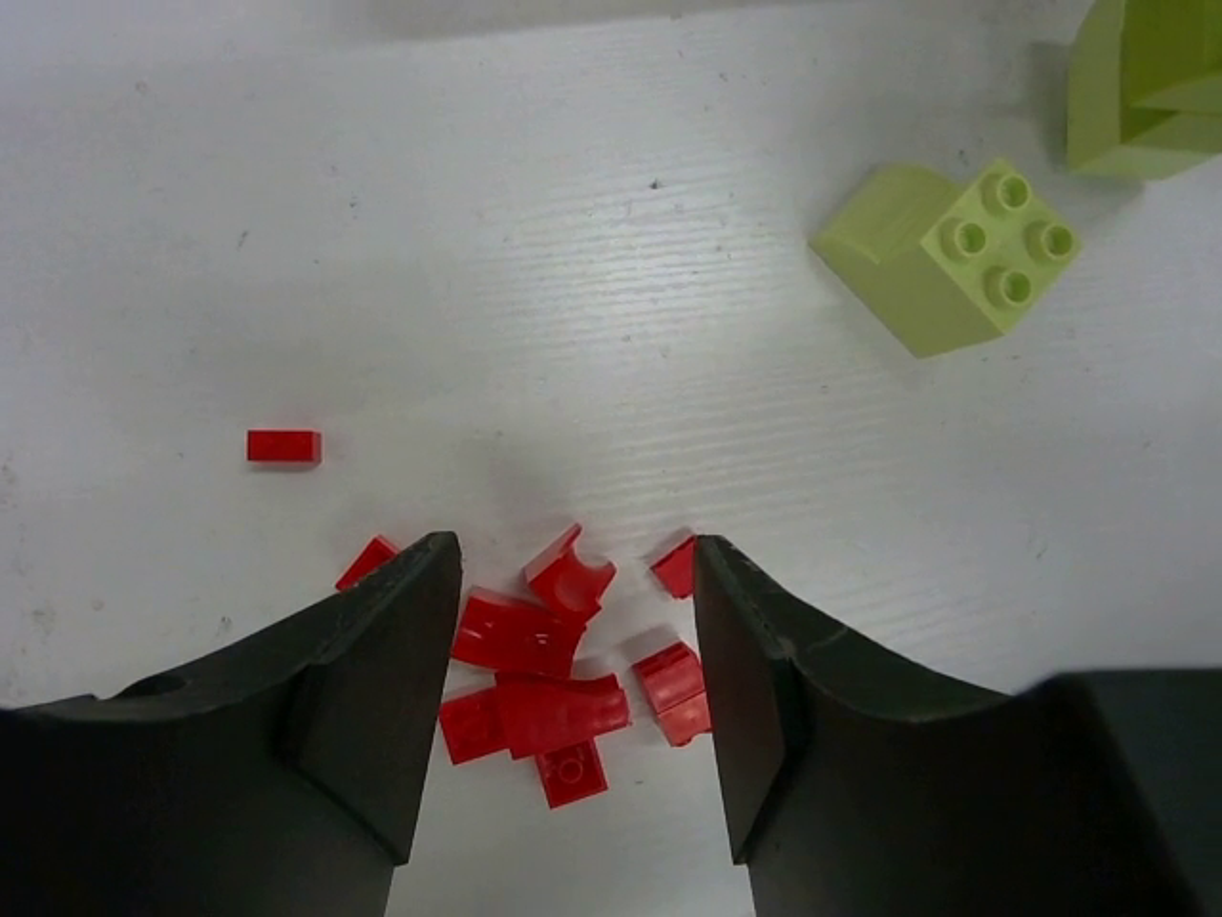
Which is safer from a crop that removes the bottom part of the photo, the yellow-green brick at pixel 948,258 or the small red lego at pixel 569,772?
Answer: the yellow-green brick
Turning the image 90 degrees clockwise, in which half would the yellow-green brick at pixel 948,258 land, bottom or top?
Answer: bottom
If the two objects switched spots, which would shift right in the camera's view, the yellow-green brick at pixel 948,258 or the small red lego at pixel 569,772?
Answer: the small red lego
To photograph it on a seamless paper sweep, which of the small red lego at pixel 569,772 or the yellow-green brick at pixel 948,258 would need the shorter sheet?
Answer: the small red lego
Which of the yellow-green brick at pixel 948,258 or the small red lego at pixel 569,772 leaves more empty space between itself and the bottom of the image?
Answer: the yellow-green brick
